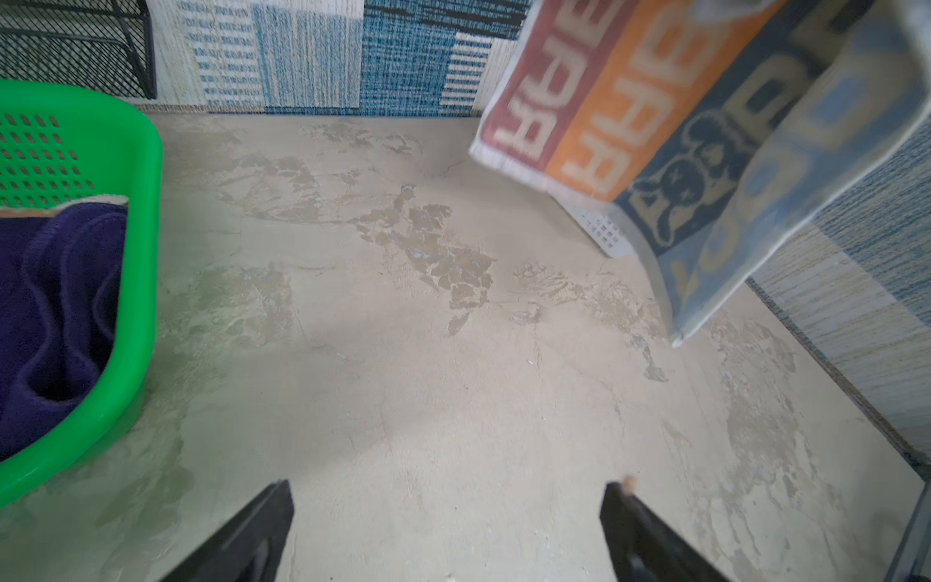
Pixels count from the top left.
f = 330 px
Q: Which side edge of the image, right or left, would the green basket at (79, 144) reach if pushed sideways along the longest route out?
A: right
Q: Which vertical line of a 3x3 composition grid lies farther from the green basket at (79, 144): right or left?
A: right
